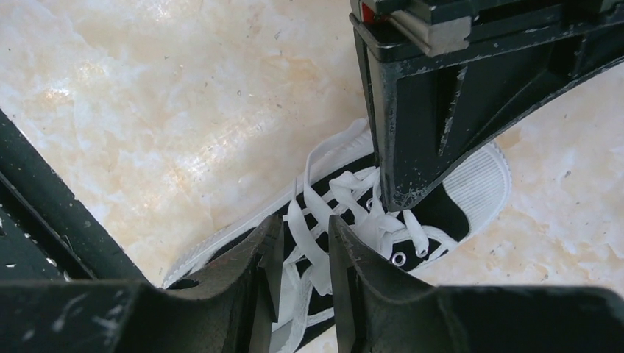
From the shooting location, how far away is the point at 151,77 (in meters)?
0.212

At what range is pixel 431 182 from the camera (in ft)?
0.461

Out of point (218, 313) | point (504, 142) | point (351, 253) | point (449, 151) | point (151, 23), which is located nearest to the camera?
point (218, 313)

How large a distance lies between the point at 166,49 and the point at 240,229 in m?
0.130

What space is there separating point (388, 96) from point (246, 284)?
67 millimetres

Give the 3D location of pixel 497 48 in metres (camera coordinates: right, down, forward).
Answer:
(0.051, -0.036, 0.087)

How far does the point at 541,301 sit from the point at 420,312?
0.012 meters

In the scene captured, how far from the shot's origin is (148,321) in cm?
3.4

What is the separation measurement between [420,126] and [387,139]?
0.015 metres

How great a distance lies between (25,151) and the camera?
216 mm

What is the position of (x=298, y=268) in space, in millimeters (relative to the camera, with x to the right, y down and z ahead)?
(-7, 47, 165)

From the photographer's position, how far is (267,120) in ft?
0.728

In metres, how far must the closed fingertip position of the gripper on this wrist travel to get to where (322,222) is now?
0.020

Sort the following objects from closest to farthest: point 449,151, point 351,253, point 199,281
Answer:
point 199,281
point 351,253
point 449,151

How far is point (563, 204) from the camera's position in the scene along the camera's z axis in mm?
247

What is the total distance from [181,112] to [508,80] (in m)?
0.191

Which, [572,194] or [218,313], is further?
[572,194]

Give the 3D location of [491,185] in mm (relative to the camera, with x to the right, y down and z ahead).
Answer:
(111, 4, 195)

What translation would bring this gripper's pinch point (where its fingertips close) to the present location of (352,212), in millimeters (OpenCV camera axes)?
(27, -1, 29)

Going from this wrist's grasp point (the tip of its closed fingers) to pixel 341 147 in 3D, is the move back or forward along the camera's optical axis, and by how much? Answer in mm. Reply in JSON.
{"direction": "forward", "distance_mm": 57}

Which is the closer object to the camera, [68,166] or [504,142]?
[68,166]

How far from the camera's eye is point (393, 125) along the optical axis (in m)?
0.107

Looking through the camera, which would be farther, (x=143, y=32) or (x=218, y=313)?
(x=143, y=32)

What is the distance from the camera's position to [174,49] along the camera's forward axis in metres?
0.211

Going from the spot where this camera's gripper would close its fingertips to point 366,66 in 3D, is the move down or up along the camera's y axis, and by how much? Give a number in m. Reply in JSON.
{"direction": "up", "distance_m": 0.065}

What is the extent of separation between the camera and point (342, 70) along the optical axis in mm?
221
